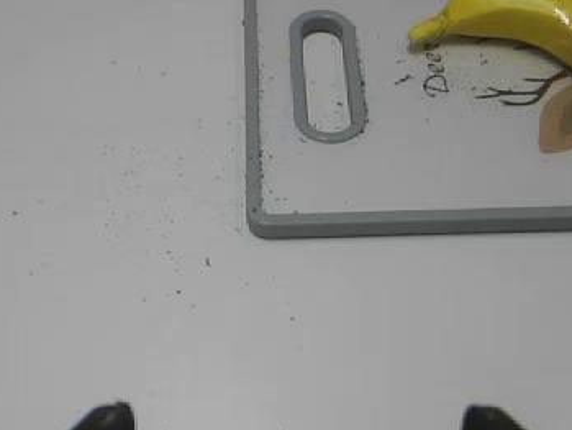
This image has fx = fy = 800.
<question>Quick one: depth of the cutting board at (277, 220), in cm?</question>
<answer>Its depth is about 40.4 centimetres.</answer>
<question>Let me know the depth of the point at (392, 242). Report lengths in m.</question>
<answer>Maybe 0.401 metres.</answer>
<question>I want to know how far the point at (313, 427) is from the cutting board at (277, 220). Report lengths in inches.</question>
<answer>Best guess: 4.3 inches.</answer>
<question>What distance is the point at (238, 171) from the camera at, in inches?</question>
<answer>Estimated at 17.0 inches.</answer>
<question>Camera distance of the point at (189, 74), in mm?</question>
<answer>Roughly 481 millimetres from the viewpoint.</answer>
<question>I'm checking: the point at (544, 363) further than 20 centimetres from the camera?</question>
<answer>Yes.</answer>
